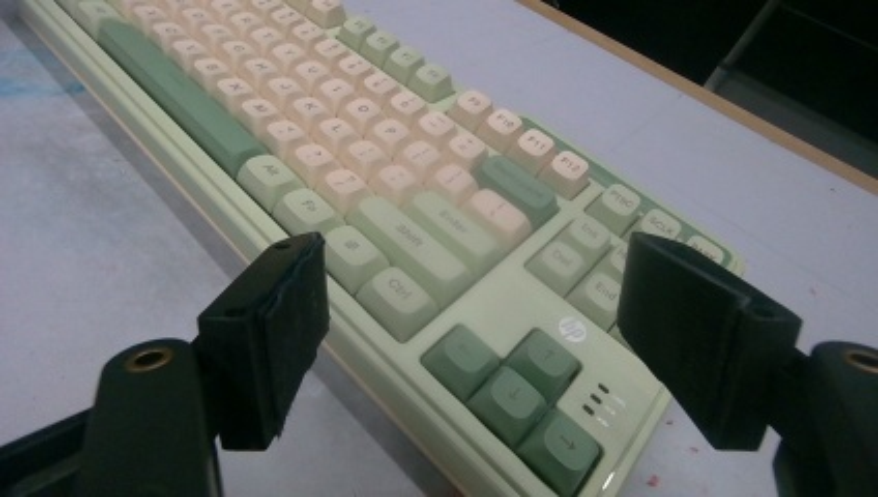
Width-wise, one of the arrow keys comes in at 1.6 cm.
